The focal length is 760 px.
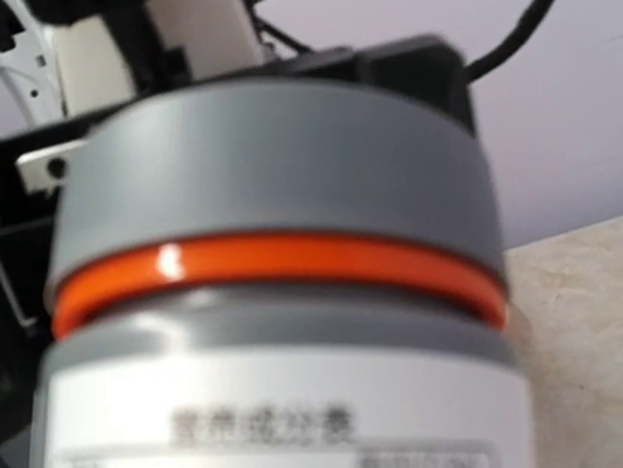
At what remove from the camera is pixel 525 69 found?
0.76 m

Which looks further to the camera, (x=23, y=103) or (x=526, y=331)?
(x=526, y=331)

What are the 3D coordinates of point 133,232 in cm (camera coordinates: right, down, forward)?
(-1.5, 0.0, 6.3)

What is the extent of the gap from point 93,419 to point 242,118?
0.03 meters

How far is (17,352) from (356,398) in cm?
14.5

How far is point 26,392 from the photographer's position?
0.582 ft

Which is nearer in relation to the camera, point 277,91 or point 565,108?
point 277,91

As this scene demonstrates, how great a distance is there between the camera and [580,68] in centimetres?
76.9

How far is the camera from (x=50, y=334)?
191mm

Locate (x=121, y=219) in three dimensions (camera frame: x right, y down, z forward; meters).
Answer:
(-0.016, -0.001, 0.065)

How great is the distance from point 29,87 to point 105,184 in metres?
0.46

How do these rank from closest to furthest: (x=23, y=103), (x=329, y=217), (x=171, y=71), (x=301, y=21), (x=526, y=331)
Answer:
(x=329, y=217), (x=171, y=71), (x=23, y=103), (x=526, y=331), (x=301, y=21)

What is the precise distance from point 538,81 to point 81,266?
0.76 m

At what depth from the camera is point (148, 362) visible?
0.187 ft

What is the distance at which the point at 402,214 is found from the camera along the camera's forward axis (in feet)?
0.21

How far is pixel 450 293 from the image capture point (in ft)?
0.22

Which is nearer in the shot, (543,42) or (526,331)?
(526,331)

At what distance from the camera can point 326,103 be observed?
66mm

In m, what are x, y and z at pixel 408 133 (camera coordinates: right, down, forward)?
(0.009, -0.009, 0.068)

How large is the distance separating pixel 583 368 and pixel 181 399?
554 mm

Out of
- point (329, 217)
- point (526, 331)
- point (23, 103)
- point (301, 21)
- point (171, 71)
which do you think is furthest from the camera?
point (301, 21)

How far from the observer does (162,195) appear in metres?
0.06
